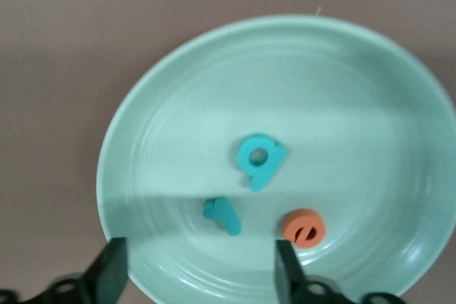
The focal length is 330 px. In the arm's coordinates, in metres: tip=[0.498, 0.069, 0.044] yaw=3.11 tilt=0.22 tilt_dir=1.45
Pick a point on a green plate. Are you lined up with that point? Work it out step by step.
Green plate: pixel (393, 98)
Where the gripper would land: (207, 209)
Error right in the image ~ 0.101 m
Error up in the image ~ 0.071 m
Image right, in the arm's axes = (cos(yaw), sin(yaw)) = (cos(3.11), sin(3.11)) = (-1.000, 0.032)
Image up, in the arm's axes = (-sin(yaw), cos(yaw)) = (-0.032, -1.000)
Move = error right * image right + error up * image up = 0.101 * (-1.000, 0.032) + 0.071 * (-0.032, -1.000) = (-0.103, -0.068) m
New position = tip + move = (0.498, 0.069) + (-0.103, -0.068) = (0.395, 0.001) m
Length of the move = sqrt((-0.103)**2 + (-0.068)**2) = 0.123 m
Lined up (within 0.02 m)? 0.123 >= 0.02, so no
